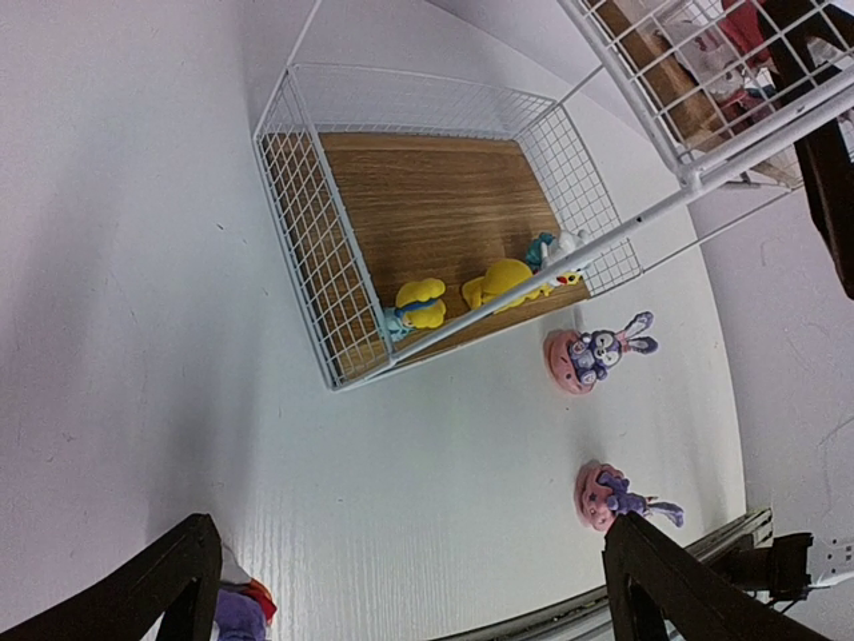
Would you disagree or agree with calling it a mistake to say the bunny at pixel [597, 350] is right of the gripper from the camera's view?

Disagree.

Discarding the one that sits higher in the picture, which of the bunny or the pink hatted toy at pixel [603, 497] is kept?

The pink hatted toy.

